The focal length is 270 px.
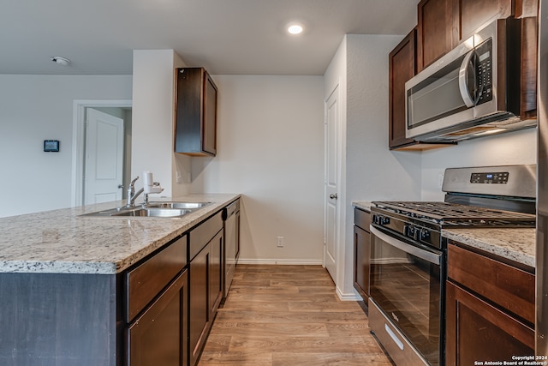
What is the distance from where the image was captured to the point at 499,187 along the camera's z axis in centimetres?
150

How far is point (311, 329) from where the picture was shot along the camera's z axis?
1939 millimetres

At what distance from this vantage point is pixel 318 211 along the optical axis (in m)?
3.33

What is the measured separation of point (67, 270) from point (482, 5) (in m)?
1.99

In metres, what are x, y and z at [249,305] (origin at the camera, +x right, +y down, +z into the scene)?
(-0.20, 1.03, 2.28)

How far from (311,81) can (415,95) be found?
1.72 m

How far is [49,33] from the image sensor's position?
2367 mm

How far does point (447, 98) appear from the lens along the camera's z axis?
1.49m

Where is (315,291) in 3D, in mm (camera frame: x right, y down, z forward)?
(395, 1027, 2588)

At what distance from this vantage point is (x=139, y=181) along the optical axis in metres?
2.78

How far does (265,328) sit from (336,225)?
115cm

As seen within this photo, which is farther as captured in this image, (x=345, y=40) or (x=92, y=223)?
(x=345, y=40)

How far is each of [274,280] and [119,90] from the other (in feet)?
9.60

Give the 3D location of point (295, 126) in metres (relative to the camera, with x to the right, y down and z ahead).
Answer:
(0.27, -0.69, 3.33)

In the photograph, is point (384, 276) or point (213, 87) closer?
point (384, 276)

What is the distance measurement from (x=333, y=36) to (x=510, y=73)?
5.18ft

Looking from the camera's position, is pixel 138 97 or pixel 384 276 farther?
pixel 138 97

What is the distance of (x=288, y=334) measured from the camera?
188cm

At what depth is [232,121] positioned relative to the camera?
11.0ft

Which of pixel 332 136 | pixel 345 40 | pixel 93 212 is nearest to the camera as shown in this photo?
pixel 93 212

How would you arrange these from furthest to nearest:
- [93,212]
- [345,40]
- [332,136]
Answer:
1. [332,136]
2. [345,40]
3. [93,212]

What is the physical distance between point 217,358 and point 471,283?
1414 millimetres

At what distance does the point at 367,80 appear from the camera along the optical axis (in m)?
2.37
